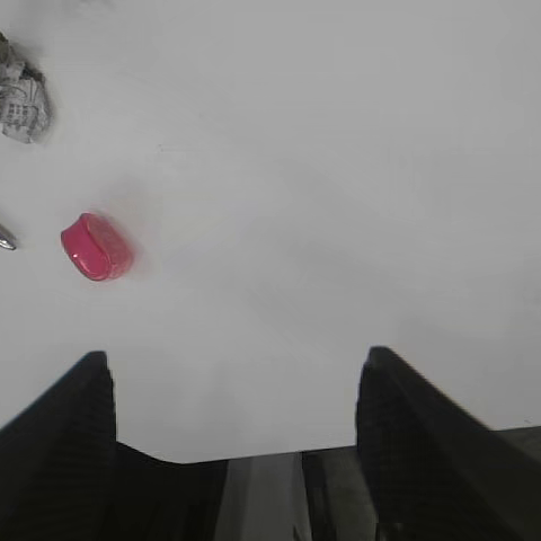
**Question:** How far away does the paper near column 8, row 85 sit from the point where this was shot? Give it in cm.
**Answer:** Roughly 31.3 centimeters

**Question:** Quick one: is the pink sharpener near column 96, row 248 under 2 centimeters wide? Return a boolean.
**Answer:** False

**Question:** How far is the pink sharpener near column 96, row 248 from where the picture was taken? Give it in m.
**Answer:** Roughly 0.297 meters

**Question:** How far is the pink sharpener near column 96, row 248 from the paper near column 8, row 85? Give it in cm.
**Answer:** Roughly 10.7 centimeters

